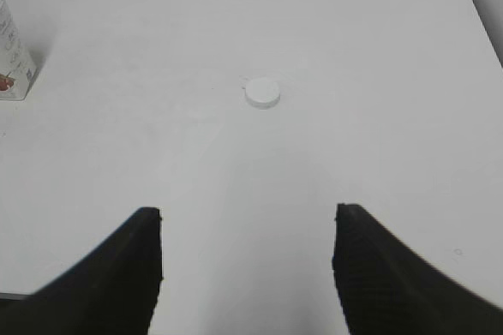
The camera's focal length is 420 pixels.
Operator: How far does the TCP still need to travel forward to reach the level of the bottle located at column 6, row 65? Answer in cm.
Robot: 31.5
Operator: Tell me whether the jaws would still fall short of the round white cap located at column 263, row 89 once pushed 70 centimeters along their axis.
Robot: No.
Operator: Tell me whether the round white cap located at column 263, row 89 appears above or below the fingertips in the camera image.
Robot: Above.
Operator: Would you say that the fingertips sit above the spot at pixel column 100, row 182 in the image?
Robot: No.
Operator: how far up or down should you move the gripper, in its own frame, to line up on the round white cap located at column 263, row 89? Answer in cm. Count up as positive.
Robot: -6.1
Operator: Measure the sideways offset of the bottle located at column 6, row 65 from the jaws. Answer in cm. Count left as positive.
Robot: 23.1
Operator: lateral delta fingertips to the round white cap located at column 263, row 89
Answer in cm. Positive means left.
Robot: -2.1
